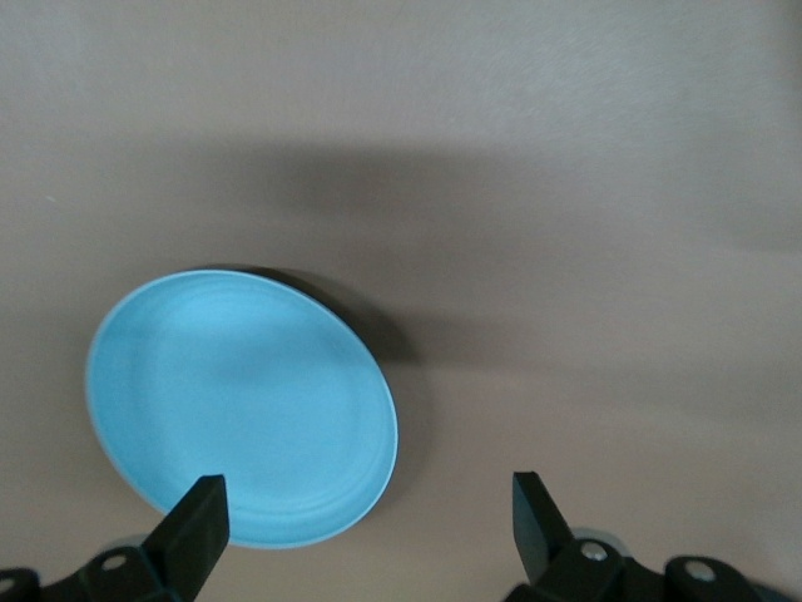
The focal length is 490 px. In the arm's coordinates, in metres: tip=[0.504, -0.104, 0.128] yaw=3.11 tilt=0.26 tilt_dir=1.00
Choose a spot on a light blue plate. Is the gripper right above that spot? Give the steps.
Light blue plate: at (221, 373)
Where the gripper would land: (414, 326)
Gap right in the picture ≈ -0.128 m
Gap up in the picture ≈ -0.038 m
Picture right, in the arm's axes = (cos(yaw), sin(yaw)) = (cos(3.11), sin(3.11)) = (-1.000, 0.032)
Picture up, in the arm's axes = (-sin(yaw), cos(yaw)) = (-0.032, -1.000)
Move = gap right × picture right + gap up × picture up = -0.128 × (-1.000, 0.032) + (-0.038) × (-0.032, -1.000) = (0.129, 0.034) m
Target = tip + move = (0.504, -0.104) + (0.129, 0.034) = (0.633, -0.070) m
Distance to move = √(0.129² + 0.034²) = 0.133 m
Lined up (within 0.02 m)? 0.133 ≥ 0.02, so no
